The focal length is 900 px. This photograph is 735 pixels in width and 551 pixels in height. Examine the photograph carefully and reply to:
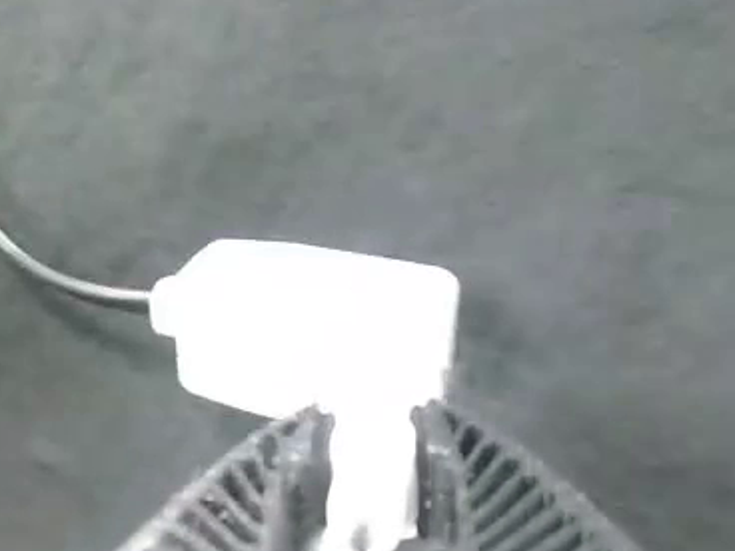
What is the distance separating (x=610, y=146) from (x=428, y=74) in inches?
1.75

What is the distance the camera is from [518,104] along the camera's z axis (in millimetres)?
202

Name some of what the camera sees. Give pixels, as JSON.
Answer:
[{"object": "cabled plug", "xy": [318, 328]}]

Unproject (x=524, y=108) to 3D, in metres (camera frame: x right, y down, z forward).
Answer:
(0.035, -0.037, 0.201)

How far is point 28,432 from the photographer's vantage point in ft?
0.65

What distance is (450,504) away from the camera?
4.29 inches

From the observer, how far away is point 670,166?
0.19 m

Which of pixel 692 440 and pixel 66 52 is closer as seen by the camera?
pixel 692 440

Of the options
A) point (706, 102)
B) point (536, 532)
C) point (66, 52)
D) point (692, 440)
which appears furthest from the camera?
point (66, 52)

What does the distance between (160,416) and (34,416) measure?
2.7 centimetres

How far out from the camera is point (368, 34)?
213 mm

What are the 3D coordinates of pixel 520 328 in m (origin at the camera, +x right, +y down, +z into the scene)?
(0.032, 0.011, 0.186)

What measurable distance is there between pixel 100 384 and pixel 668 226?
4.91 inches

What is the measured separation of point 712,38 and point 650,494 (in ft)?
0.33

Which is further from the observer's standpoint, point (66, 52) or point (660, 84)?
point (66, 52)

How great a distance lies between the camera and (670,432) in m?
0.17

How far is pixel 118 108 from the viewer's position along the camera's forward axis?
0.716 feet

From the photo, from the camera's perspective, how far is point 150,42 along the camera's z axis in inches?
8.77
